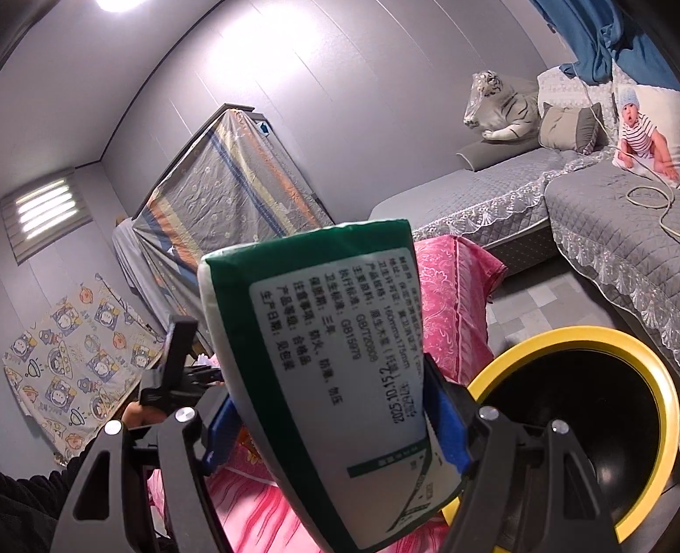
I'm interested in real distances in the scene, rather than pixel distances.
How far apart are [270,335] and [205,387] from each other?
0.878ft

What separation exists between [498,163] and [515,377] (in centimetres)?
161.3

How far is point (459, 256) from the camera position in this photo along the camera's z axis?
22.12 inches

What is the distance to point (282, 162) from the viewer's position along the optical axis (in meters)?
1.675

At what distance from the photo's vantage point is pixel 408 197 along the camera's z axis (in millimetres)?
1725

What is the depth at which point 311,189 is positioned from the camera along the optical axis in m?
2.032

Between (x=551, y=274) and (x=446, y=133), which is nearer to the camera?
(x=551, y=274)

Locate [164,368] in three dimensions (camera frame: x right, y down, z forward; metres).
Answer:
(-0.197, 0.100, 0.243)

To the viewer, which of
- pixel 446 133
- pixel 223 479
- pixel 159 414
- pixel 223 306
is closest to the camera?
pixel 223 306

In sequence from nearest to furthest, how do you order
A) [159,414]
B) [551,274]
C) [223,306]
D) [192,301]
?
[223,306] → [159,414] → [551,274] → [192,301]

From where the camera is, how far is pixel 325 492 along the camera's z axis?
0.251 feet

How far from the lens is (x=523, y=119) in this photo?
4.132 ft

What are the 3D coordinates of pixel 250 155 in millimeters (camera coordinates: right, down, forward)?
(-570, -782, 1537)

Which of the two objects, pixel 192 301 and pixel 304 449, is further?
pixel 192 301

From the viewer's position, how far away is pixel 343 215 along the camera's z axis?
2.159m

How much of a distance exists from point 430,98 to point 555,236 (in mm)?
1374

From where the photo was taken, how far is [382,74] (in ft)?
5.135

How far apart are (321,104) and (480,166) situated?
48.68 inches

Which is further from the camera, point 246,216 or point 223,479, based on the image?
point 246,216

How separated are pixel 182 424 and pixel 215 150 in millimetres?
1892

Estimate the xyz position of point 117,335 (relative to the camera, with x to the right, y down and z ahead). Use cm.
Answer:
(-221.9, 54.8, 196.0)

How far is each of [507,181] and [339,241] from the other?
135.0 centimetres

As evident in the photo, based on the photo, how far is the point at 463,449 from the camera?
0.062 metres
